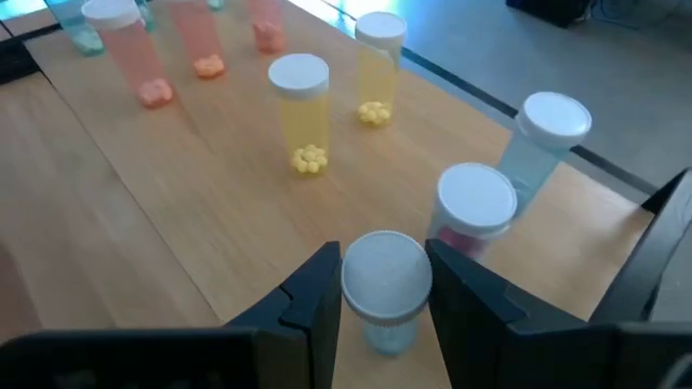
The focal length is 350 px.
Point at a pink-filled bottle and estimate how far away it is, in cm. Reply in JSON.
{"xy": [198, 37], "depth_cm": 22.7}
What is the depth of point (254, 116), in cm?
22.7
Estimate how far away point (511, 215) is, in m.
0.11
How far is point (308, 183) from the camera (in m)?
0.20
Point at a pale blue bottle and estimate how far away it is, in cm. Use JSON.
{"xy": [554, 118], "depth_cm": 13.6}
